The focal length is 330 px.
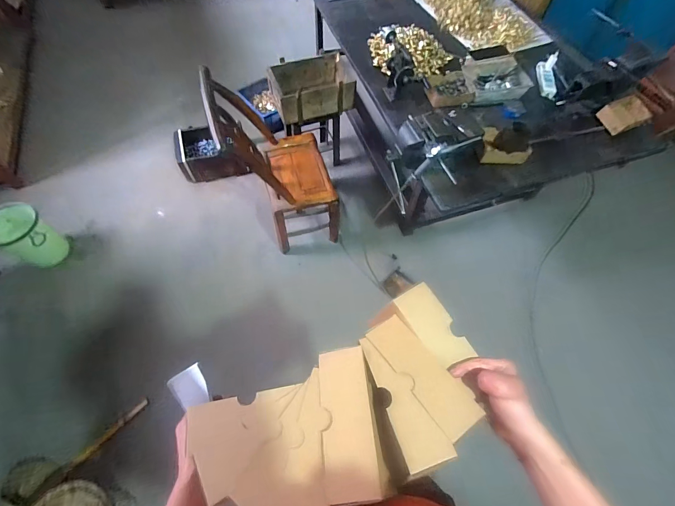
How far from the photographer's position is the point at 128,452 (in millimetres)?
1285

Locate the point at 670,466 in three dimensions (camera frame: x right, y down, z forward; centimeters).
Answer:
(155.9, 100.3, 146.3)

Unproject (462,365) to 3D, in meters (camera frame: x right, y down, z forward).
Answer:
(0.163, 0.147, 0.417)

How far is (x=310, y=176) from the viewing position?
1.469 meters

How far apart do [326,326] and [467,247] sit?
2.909 ft

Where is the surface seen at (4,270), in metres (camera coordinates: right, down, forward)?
(-1.538, 0.084, 1.558)

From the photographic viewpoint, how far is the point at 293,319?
5.215ft

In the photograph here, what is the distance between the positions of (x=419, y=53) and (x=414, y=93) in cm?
30.6

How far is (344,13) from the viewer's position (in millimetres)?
1932

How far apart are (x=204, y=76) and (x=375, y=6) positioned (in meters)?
1.262

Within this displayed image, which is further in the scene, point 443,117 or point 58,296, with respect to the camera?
point 58,296

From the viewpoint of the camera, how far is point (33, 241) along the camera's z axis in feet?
4.836

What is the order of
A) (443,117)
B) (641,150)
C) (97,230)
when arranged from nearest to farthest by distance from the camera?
(443,117) → (641,150) → (97,230)

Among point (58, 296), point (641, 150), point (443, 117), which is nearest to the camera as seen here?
point (443, 117)

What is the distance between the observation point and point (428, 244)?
69.58 inches

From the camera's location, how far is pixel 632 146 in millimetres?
1364

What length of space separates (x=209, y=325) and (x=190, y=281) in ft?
0.817

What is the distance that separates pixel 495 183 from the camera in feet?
3.901

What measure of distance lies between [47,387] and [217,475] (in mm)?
1633

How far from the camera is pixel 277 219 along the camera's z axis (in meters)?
1.479

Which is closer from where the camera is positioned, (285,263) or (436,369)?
(436,369)

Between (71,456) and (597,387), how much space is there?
2.481 meters
